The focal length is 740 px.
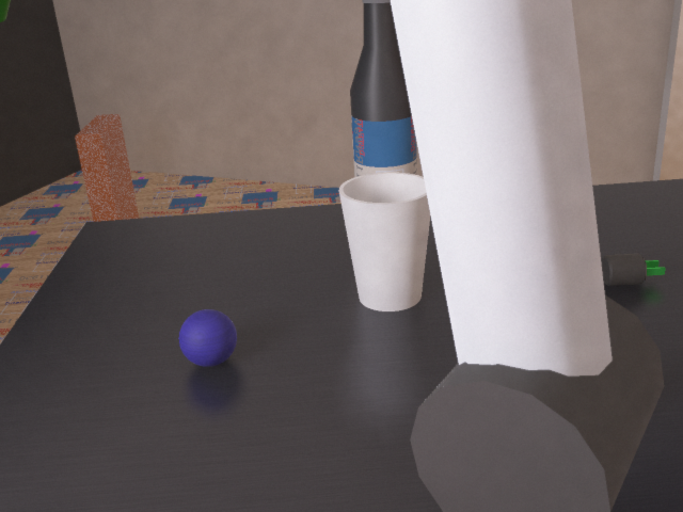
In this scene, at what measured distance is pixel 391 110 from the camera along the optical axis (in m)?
0.655

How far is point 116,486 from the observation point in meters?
0.416

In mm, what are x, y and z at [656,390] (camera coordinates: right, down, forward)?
(120, 51, 277)

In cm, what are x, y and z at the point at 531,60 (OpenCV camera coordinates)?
(5.5, -5.6, 21.0)

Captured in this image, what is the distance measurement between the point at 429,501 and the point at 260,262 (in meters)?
0.334

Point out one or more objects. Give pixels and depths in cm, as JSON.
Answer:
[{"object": "cup", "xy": [387, 237], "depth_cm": 54.4}, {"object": "ball", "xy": [207, 337], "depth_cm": 50.0}, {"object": "charger", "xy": [629, 269], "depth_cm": 58.1}, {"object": "bottle", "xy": [381, 99], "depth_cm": 65.1}]

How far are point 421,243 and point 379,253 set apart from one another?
0.111 feet

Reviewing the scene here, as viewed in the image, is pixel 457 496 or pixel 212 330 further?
pixel 212 330

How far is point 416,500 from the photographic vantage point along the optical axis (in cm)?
39.1

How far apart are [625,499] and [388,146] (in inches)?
14.99

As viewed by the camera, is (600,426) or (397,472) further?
(397,472)

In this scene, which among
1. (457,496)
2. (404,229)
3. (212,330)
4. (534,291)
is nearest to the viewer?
(534,291)

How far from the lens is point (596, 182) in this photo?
2728 millimetres

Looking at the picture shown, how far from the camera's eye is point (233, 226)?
0.761 metres

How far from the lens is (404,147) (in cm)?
67.5

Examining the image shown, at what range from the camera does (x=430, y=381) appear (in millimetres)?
489

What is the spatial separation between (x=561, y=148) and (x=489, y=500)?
12.4 cm

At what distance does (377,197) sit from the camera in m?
0.598
